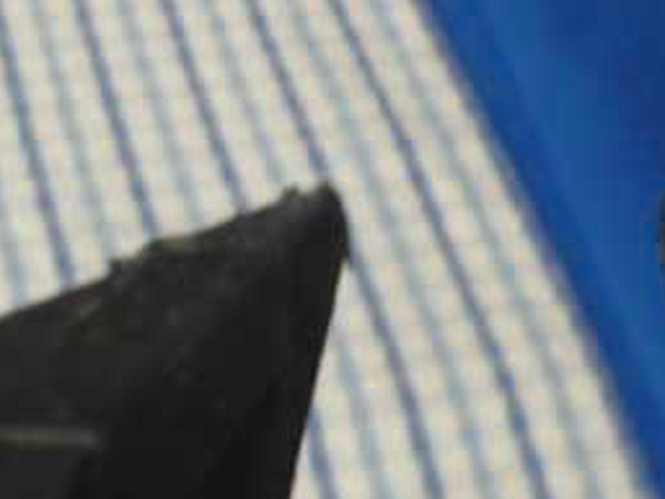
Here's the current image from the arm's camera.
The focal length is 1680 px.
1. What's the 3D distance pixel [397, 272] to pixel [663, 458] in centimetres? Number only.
9.1
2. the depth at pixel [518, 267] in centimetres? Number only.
47.9
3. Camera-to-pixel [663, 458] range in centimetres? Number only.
44.3
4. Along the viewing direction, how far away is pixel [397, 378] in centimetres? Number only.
45.4
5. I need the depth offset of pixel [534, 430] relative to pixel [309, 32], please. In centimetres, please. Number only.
-8.7
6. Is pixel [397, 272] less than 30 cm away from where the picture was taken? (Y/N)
N.
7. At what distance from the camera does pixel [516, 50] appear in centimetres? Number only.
53.7
